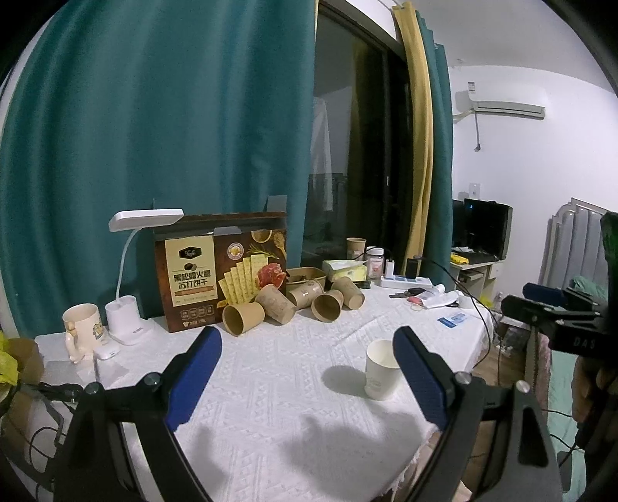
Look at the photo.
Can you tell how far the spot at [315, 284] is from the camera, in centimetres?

65 cm

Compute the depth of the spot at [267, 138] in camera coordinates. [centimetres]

61 cm

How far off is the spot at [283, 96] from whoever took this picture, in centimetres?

56 cm

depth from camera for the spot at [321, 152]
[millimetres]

1550 mm

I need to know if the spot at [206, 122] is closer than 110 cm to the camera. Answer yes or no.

Yes

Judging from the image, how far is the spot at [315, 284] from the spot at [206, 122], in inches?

21 in

